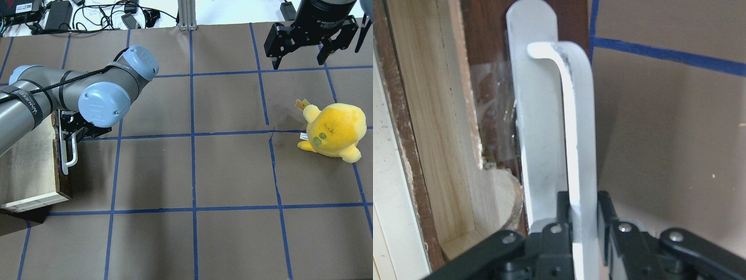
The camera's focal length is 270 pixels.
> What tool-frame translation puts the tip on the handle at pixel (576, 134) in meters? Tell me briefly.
Looks like 0.005m to the left, 0.047m up and 0.027m back.
